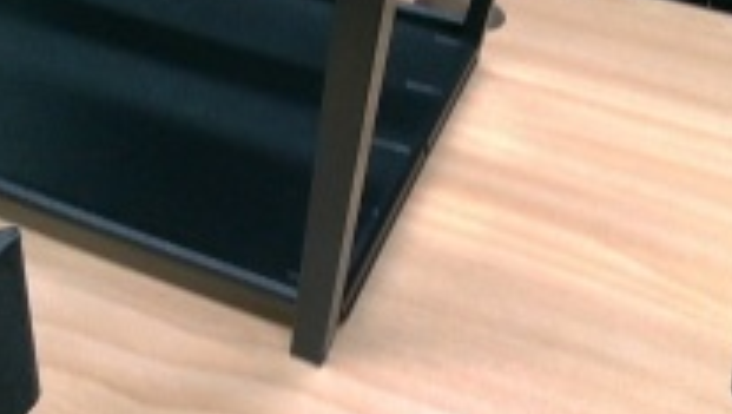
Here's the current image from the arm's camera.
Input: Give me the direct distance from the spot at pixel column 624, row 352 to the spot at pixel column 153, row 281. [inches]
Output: 4.3 inches
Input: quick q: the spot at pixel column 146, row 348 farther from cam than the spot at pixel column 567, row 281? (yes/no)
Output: No
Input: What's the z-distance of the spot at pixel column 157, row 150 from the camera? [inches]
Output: 7.8 inches
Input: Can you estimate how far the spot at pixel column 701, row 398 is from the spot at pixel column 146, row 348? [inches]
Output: 4.7 inches
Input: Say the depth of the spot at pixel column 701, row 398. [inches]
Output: 6.8 inches
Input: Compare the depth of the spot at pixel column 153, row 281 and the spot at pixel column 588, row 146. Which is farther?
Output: The spot at pixel column 588, row 146
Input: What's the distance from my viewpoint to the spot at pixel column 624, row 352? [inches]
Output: 7.1 inches
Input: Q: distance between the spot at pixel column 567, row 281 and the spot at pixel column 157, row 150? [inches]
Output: 4.3 inches
